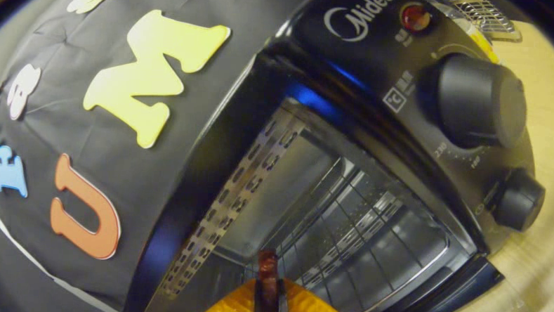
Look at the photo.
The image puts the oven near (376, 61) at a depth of 5.6 cm.
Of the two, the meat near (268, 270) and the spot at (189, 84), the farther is the spot at (189, 84).
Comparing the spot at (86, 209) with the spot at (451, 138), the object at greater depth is the spot at (86, 209).
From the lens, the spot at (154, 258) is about 8.0 cm away.
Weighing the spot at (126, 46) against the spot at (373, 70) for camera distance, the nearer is the spot at (373, 70).
